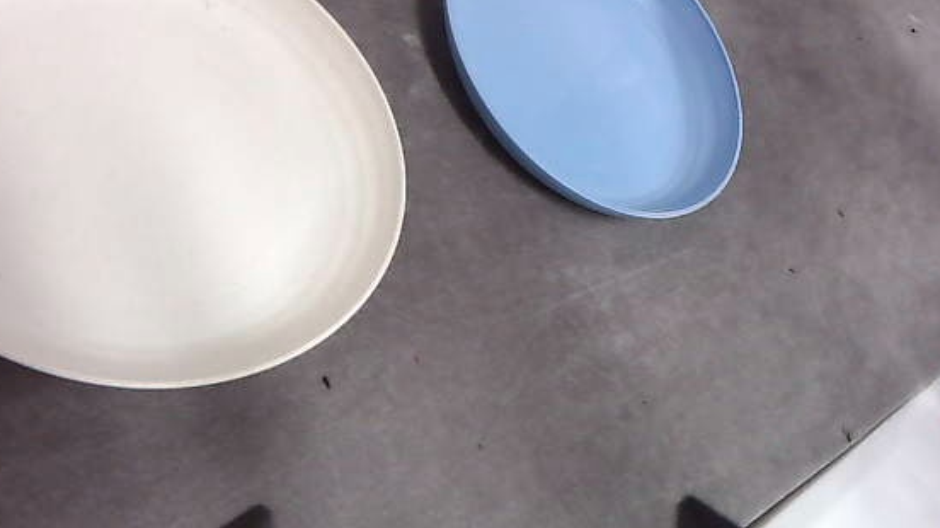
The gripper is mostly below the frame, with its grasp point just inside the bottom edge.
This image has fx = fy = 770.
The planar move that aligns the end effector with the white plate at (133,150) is 13.8 cm left and 3.3 cm up.
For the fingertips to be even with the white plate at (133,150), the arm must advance 21.1 cm.
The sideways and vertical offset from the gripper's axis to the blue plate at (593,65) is 6.7 cm right and 6.2 cm up.
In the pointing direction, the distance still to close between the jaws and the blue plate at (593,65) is 38.0 cm.
